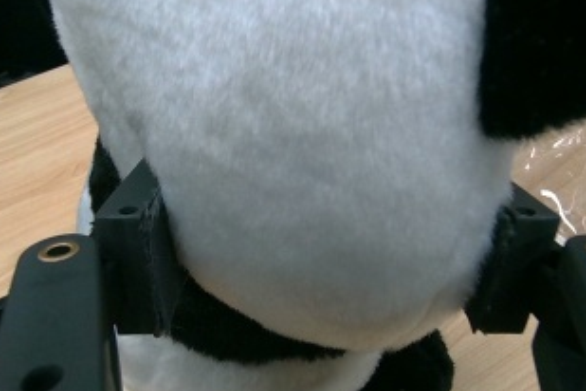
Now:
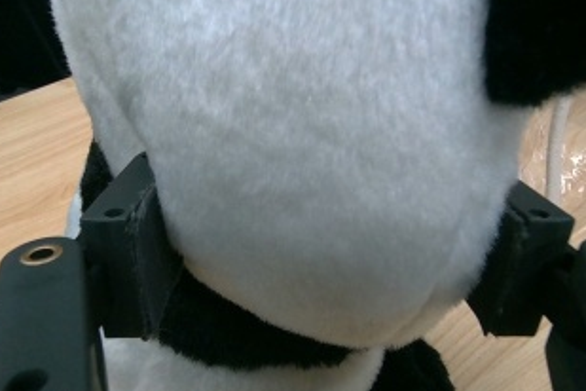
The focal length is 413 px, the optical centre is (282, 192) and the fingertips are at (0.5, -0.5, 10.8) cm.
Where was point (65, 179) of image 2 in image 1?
[76, 157]
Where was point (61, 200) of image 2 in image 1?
[72, 177]
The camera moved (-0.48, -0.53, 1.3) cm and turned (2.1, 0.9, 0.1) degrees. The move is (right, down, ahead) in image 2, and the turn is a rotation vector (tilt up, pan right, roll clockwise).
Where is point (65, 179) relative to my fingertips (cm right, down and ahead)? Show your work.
In image 1: (76, 157)
Lens distortion: small
Without the rotation = (76, 157) rotated by (-2.1, -0.9, -0.1) degrees = (68, 172)
Disparity in y = 172 - 179 = -7 px, too small to triangulate
Depth by eye ≈ 30.0 cm
Right of the camera = (x - centre x) * depth / focal length = (65 - 282) * 30.0 / 413 = -15.8 cm
Down from the camera = (y - centre y) * depth / focal length = (179 - 192) * 30.0 / 413 = -0.9 cm
Offset = (right, down, depth) - fingertips = (-15.8, -0.9, 30.0) - (0.5, -0.5, 10.8) = (-16.3, -0.4, 19.2) cm
Is that point where the fingertips would close? no
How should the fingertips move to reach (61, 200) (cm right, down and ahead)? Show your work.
In image 1: (72, 177)
Lens distortion: small
Without the rotation = (72, 177) rotated by (-2.1, -0.9, -0.1) degrees = (64, 192)
Disparity in y = 192 - 200 = -8 px, too small to triangulate
Depth by eye ≈ 28.4 cm
Right of the camera = (x - centre x) * depth / focal length = (61 - 282) * 28.4 / 413 = -15.2 cm
Down from the camera = (y - centre y) * depth / focal length = (200 - 192) * 28.4 / 413 = 0.6 cm
Offset = (right, down, depth) - fingertips = (-15.2, 0.6, 28.4) - (0.5, -0.5, 10.8) = (-15.7, 1.1, 17.6) cm
Is that point where the fingertips would close? no
